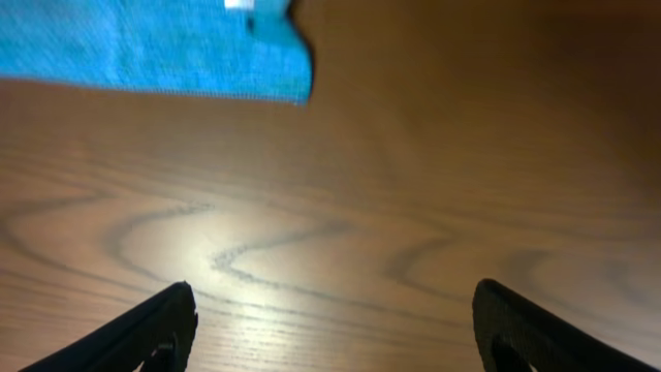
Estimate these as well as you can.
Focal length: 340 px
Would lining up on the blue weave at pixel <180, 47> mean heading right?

no

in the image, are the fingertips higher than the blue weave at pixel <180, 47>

no

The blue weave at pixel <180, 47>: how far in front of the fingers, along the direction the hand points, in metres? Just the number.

0.195

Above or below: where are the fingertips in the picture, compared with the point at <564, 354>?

above

